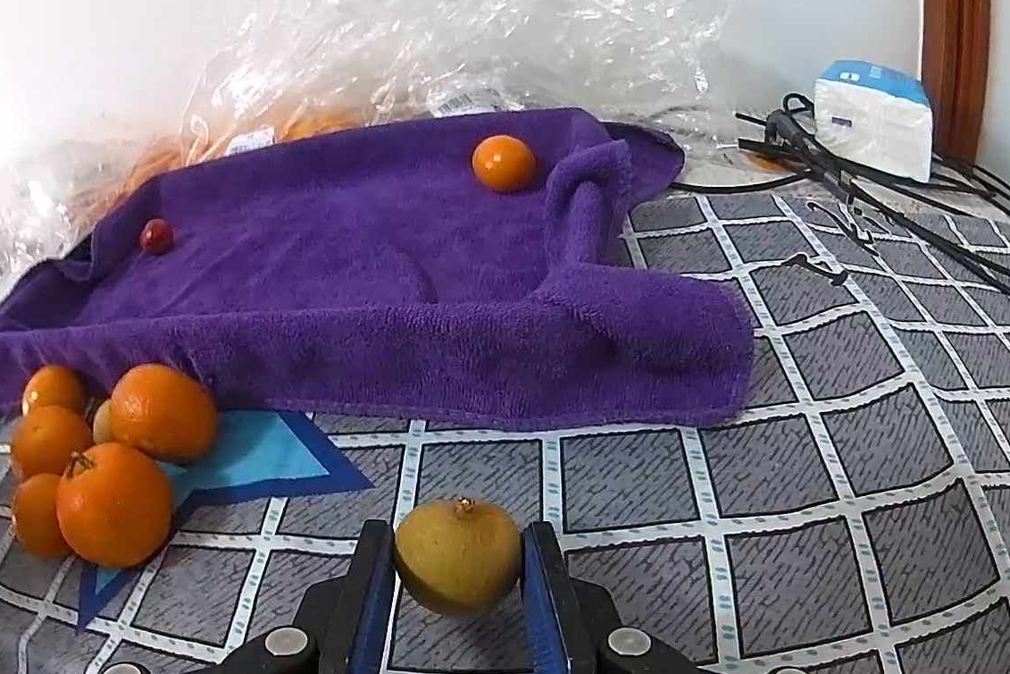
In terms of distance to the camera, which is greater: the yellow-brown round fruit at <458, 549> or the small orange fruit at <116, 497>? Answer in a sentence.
As for the yellow-brown round fruit at <458, 549> and the small orange fruit at <116, 497>, the farther away is the small orange fruit.
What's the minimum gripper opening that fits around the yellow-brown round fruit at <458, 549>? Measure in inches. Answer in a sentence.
The width across the yellow-brown round fruit at <458, 549> works out to 1.0 inches.
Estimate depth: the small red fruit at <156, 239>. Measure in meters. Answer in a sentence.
Along the camera's viewing axis, the small red fruit at <156, 239> is 0.313 meters out.
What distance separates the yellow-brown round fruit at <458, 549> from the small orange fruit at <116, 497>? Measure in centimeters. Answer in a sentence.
The estimated distance from the small orange fruit at <116, 497> to the yellow-brown round fruit at <458, 549> is 11.0 centimeters.
